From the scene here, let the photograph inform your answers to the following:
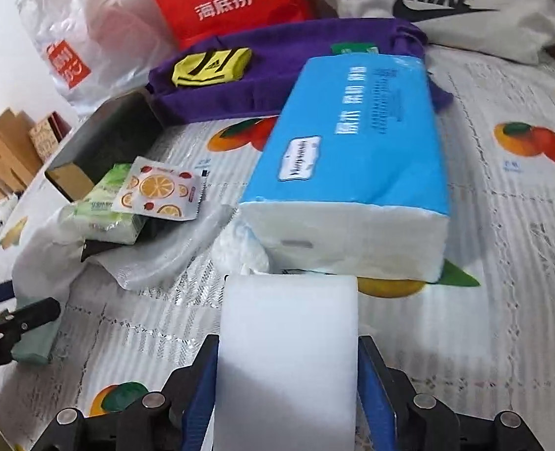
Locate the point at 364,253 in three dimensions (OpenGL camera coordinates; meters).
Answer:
(0.039, -0.012, -0.132)

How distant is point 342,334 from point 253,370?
34 millimetres

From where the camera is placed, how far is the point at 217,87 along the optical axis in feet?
0.87

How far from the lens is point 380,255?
129 millimetres

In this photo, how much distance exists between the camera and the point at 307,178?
0.12 m

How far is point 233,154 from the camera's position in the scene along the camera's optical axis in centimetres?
25.1

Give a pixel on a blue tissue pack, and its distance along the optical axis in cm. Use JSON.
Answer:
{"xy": [355, 161], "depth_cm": 12.0}

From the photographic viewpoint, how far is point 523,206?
14.5cm

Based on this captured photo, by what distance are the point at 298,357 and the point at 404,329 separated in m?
0.06

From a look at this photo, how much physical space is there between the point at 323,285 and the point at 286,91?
0.20 m

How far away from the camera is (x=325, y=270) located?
155 millimetres

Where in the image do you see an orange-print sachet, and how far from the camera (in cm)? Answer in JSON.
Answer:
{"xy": [159, 189], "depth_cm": 21.1}

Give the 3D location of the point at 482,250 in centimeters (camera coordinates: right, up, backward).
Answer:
(11.2, -1.0, -13.8)

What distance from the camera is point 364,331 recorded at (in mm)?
131

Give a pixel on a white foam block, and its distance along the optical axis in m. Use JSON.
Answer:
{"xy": [287, 373], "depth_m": 0.095}

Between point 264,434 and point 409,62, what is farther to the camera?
point 409,62

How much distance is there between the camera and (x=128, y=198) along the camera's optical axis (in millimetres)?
193

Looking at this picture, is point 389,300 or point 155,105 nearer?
point 389,300

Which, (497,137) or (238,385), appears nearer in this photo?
(238,385)

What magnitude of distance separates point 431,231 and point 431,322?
48 mm
